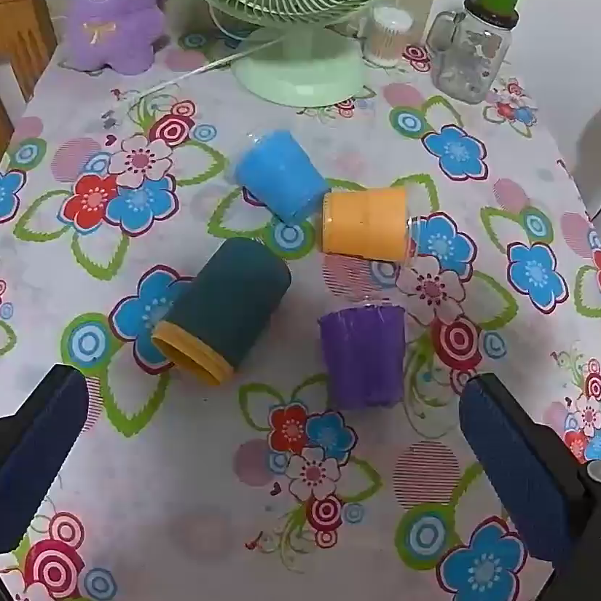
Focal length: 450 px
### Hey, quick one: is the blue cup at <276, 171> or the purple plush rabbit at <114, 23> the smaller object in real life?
The blue cup.

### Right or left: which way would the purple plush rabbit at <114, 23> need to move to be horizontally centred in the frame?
Right.

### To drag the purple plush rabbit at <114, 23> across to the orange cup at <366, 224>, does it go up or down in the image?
Down.

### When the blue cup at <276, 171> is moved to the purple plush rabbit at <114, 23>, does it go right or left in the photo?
Left.

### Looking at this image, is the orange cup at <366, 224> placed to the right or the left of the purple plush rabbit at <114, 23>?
Right.

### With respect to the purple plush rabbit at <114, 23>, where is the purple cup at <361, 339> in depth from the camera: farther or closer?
Closer.

